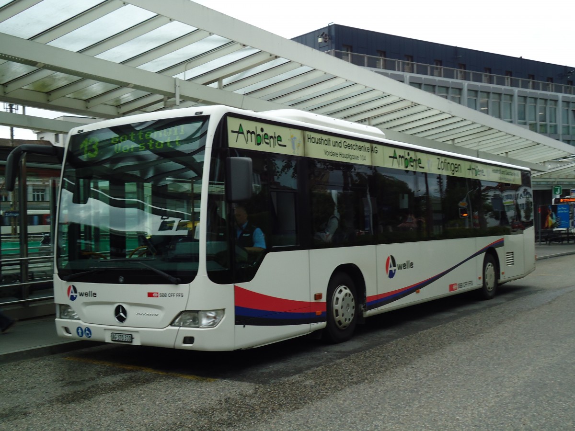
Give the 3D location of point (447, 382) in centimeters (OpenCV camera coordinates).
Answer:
(156, 164, 612)

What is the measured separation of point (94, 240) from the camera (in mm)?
7020

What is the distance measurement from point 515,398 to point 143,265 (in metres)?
3.85

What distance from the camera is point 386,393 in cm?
577

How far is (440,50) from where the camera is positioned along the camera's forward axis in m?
51.8

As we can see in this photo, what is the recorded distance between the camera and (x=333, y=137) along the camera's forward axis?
28.0ft

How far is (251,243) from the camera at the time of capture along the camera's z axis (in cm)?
676

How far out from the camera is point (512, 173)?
14617 millimetres

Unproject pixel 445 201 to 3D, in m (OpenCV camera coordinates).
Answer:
(2.84, -0.25, 11.26)

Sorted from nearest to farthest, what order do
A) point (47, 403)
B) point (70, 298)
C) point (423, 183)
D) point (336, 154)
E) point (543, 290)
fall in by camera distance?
1. point (47, 403)
2. point (70, 298)
3. point (336, 154)
4. point (423, 183)
5. point (543, 290)

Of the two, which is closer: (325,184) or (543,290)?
(325,184)

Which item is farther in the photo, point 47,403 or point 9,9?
point 9,9

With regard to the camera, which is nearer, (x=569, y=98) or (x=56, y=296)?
(x=56, y=296)

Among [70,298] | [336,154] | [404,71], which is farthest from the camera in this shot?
[404,71]

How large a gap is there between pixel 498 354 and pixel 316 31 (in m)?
43.1

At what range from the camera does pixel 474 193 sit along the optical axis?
12.5 m

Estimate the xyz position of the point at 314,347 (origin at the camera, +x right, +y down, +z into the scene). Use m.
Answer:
(0.35, 1.73, 8.21)

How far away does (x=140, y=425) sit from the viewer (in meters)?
5.01

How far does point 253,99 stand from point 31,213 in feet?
15.9

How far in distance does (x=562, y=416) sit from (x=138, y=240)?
14.3 feet

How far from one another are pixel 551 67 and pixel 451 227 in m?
56.6

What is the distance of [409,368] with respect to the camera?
22.2 feet

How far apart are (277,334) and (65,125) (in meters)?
6.59
